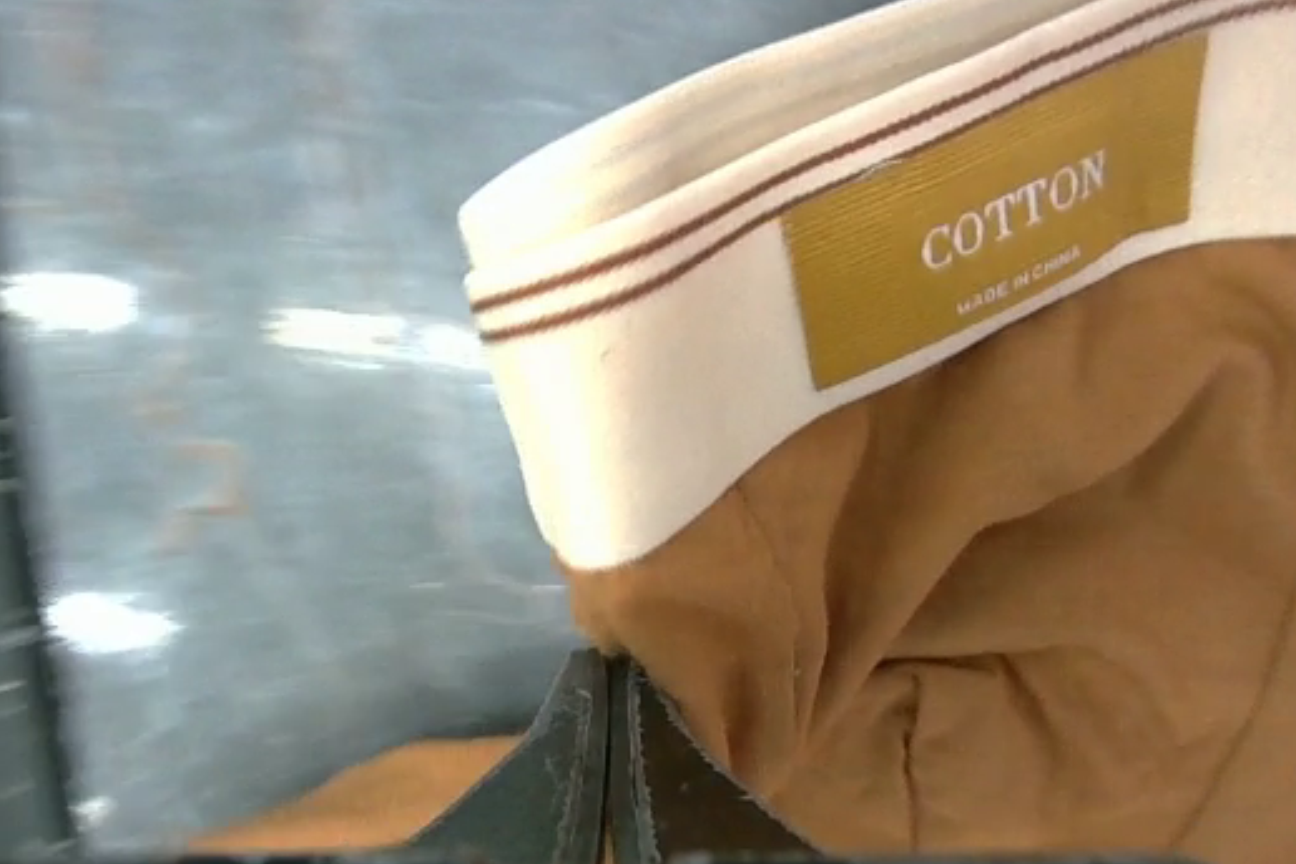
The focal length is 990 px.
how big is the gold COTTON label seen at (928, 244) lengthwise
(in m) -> 0.056
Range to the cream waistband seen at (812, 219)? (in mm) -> 115
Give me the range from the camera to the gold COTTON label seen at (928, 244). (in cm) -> 12.0
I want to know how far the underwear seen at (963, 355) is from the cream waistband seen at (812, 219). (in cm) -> 3.5
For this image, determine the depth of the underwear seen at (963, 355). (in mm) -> 137
